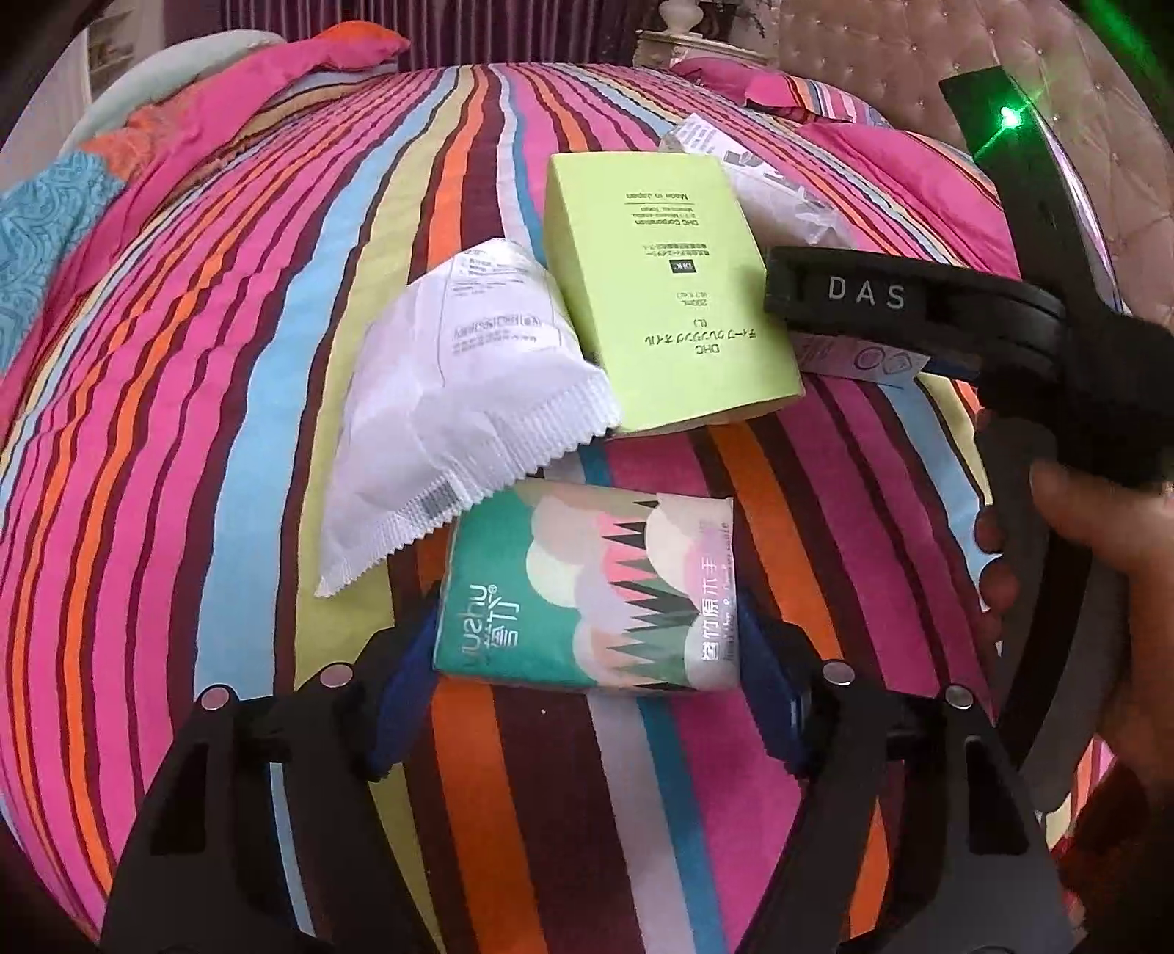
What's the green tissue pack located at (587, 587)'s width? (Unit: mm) About 66 millimeters across.
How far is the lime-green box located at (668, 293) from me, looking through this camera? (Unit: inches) Around 4.0 inches.
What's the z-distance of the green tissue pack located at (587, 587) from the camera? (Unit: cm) 9.7 centimeters.
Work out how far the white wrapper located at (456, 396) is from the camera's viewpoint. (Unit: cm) Roughly 9.0 centimeters from the viewpoint.
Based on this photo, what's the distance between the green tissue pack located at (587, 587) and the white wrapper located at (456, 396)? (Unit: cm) Roughly 5.0 centimeters in a straight line.
